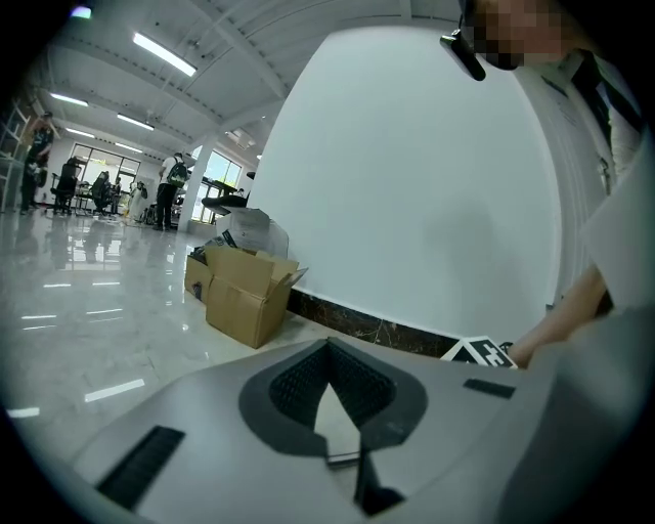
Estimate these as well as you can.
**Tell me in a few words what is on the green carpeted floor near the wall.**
The floor is shiny and pale, not green carpet; a cardboard box is on it.

**Guess how far the open brown cardboard box at (247, 298) is from the lens. [millimeters]**
~333 mm.

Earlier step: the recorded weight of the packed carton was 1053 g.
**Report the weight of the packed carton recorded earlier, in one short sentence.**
The recorded weight of the packed carton was 1053 g.

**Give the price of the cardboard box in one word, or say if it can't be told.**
Unknown

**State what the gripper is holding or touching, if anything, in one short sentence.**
The gripper does not appear to be holding anything.

**Please tell me whether the spot at (310, 235) or the spot at (216, 162) is farther from the camera.**
The spot at (216, 162).

